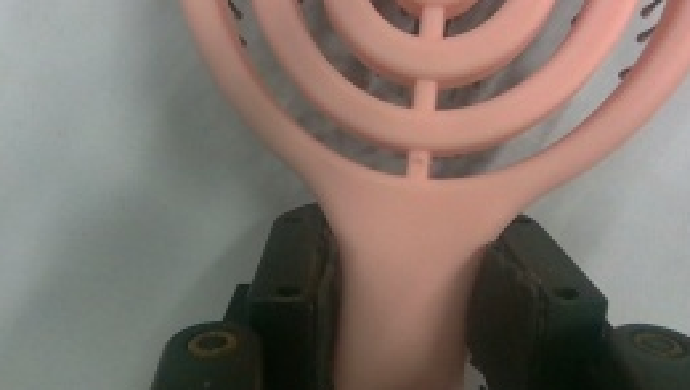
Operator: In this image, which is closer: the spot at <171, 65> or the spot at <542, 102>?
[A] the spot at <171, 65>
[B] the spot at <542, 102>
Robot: B
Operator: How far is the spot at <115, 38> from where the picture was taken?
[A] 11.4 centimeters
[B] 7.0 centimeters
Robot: A
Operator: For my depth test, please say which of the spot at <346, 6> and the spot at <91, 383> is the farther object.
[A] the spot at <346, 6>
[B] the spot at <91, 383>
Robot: B
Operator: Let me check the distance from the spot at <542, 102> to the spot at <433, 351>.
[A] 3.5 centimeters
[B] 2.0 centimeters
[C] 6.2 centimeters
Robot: A
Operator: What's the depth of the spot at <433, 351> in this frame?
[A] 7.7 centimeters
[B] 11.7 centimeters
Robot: A
